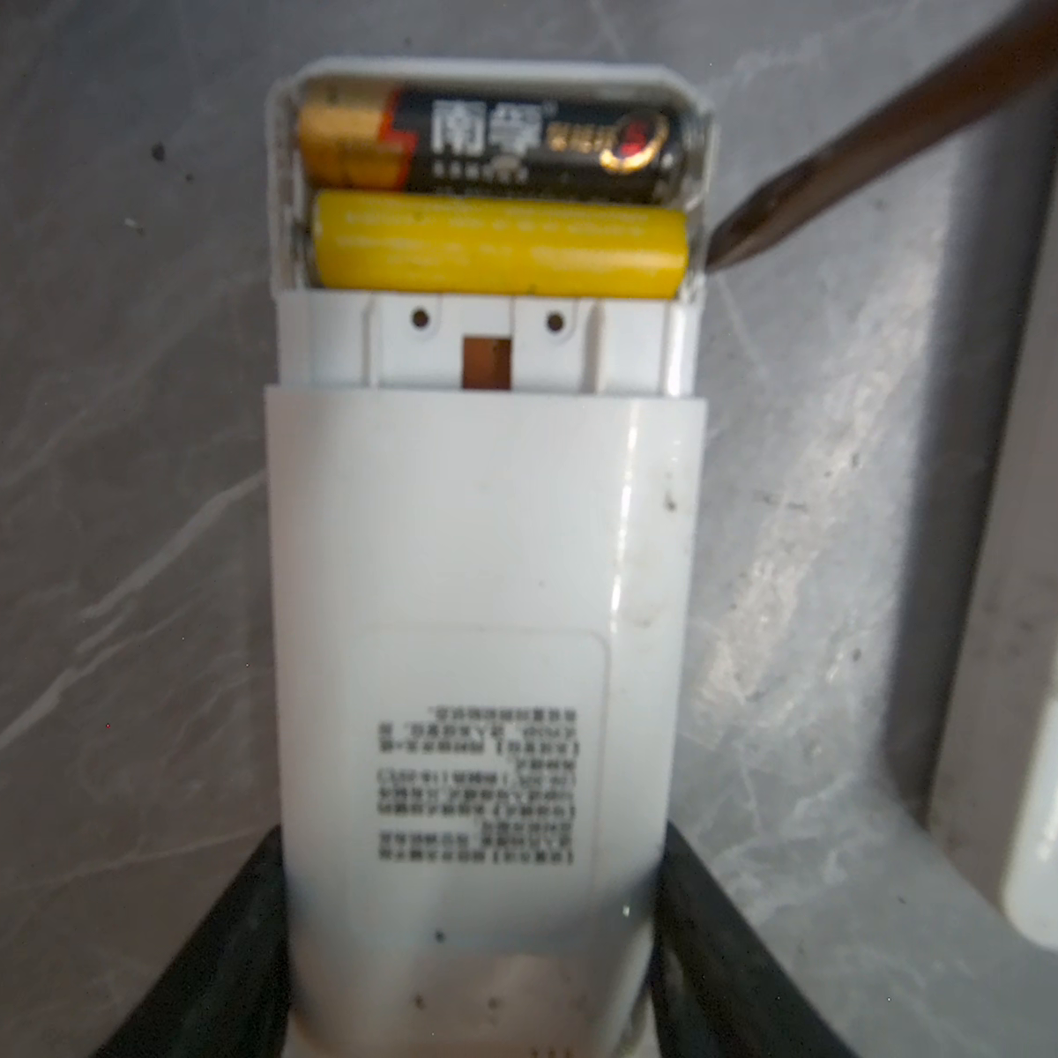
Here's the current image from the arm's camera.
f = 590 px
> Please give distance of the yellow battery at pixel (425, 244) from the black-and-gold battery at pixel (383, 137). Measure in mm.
11 mm
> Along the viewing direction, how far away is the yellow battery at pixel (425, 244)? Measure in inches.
2.7 in
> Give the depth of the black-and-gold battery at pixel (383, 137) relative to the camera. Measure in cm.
6.6 cm
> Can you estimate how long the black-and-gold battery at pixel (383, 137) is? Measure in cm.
4.4 cm
